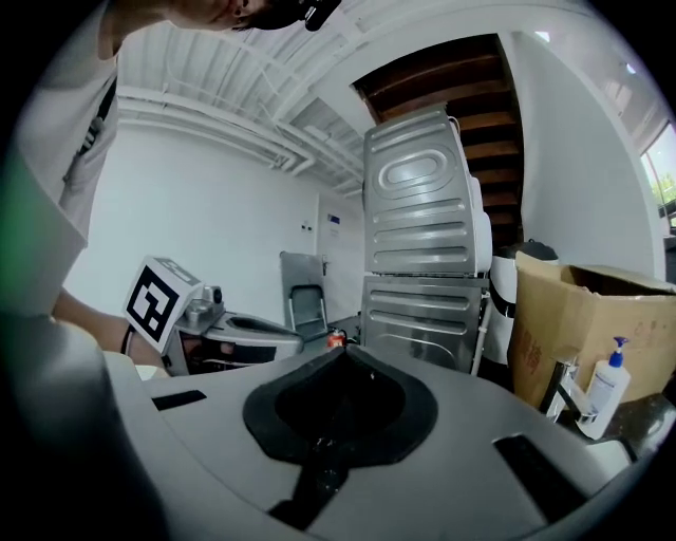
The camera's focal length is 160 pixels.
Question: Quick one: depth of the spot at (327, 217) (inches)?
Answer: 99.3 inches

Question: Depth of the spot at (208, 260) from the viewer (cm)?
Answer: 127.6 centimetres

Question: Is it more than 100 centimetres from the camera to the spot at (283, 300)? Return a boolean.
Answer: true

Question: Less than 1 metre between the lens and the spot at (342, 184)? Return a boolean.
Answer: false

